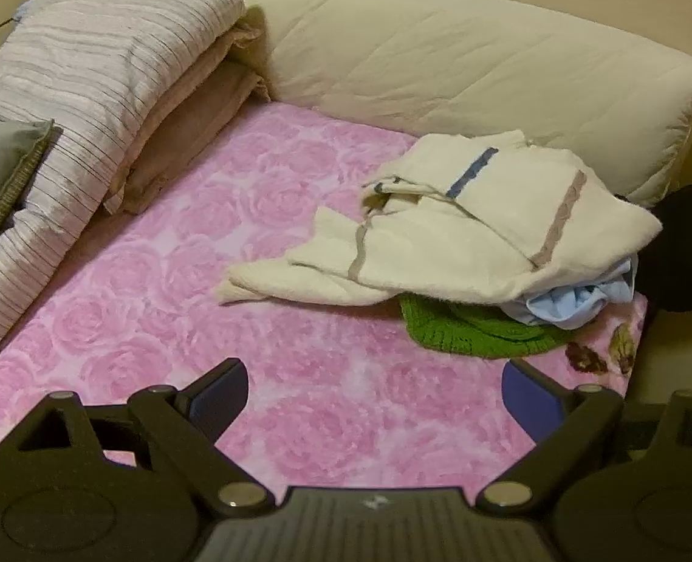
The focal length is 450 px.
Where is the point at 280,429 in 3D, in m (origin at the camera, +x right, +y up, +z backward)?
(-0.080, -0.177, -0.506)

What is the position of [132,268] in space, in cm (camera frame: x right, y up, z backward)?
(-35.4, 1.9, -67.5)

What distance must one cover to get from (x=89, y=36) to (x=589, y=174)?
89.6 cm

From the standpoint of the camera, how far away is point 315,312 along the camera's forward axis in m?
0.602

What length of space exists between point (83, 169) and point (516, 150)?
0.677m

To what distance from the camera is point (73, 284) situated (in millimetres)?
663

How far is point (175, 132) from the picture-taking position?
0.810 m

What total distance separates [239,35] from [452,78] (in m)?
0.438

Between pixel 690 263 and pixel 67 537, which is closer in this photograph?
pixel 67 537

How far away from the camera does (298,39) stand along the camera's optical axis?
803 millimetres

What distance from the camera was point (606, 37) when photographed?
58.2 centimetres

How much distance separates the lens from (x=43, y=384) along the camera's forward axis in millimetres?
553

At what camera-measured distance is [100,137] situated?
0.617 meters

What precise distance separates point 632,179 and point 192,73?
2.756 ft

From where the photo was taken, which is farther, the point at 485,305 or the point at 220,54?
the point at 220,54

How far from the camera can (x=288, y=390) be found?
537mm

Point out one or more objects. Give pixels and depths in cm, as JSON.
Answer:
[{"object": "striped quilt", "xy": [99, 50], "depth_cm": 61.5}, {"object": "green knit", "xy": [469, 332], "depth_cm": 54.4}, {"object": "long cream cushion", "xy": [445, 68], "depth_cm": 70.3}, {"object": "pink rose blanket", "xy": [154, 305], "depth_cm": 62.8}]

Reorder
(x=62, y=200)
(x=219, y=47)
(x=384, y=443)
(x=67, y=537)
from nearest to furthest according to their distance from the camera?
(x=67, y=537) < (x=384, y=443) < (x=62, y=200) < (x=219, y=47)
